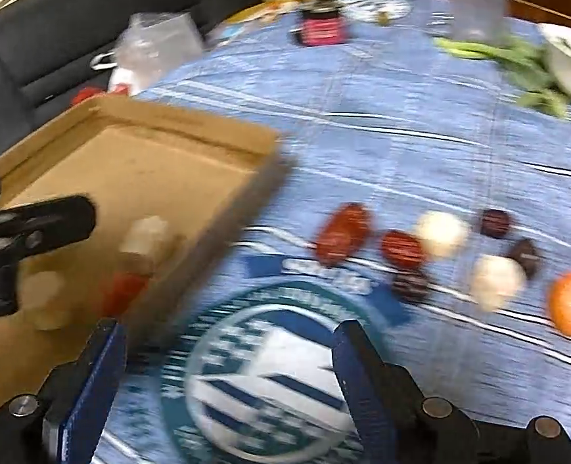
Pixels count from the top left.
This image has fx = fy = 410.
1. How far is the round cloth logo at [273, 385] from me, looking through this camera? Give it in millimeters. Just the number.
187
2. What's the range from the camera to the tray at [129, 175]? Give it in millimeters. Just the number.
302
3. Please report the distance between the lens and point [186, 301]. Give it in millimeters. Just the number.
223
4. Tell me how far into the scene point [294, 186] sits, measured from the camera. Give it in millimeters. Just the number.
285
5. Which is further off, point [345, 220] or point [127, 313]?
point [345, 220]
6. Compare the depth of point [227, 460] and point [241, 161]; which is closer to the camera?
point [227, 460]
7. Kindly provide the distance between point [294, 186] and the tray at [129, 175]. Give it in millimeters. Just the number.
132
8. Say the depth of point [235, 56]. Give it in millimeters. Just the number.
431
